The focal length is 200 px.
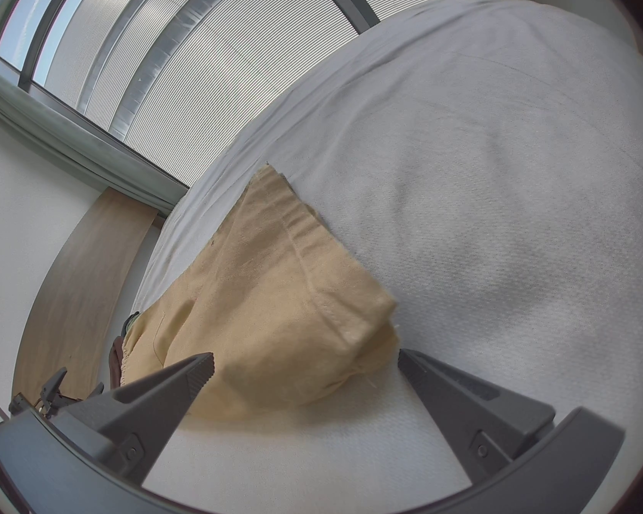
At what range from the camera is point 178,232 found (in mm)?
570

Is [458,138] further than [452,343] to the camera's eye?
Yes

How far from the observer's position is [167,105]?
701 mm

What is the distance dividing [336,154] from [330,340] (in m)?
0.181

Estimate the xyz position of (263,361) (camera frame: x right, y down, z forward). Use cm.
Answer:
(-2.4, 4.5, 7.7)

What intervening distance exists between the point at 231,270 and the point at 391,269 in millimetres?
110

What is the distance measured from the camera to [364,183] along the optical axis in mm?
148

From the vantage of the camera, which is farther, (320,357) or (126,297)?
(126,297)

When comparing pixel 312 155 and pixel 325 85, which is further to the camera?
pixel 325 85

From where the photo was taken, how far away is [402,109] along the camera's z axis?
16.2 cm

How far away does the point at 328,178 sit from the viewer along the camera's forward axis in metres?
0.179

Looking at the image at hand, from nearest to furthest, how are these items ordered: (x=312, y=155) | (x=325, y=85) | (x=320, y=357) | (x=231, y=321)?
(x=320, y=357), (x=231, y=321), (x=312, y=155), (x=325, y=85)

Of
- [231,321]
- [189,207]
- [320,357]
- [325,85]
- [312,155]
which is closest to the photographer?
[320,357]

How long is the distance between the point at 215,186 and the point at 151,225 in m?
0.942

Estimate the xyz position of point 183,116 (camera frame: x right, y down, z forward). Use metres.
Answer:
(-0.728, -0.762, 0.777)

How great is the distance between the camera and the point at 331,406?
9.1cm

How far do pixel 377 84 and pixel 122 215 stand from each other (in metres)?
1.396

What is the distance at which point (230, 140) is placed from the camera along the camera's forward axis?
96.1cm

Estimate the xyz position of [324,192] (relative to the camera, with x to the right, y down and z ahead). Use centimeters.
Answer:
(0.3, -5.7, 17.3)

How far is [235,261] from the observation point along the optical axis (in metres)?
0.143

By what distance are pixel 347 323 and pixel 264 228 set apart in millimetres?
106

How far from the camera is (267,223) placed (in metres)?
0.152

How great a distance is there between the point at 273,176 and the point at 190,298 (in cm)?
16.1
